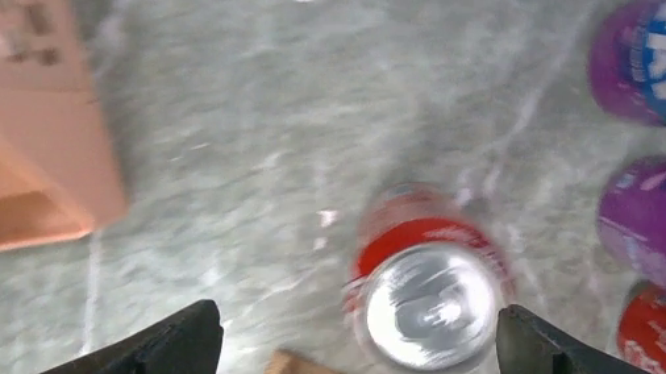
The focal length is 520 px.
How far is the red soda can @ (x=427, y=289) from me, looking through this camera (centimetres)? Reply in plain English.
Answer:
Around 18.5 centimeters.
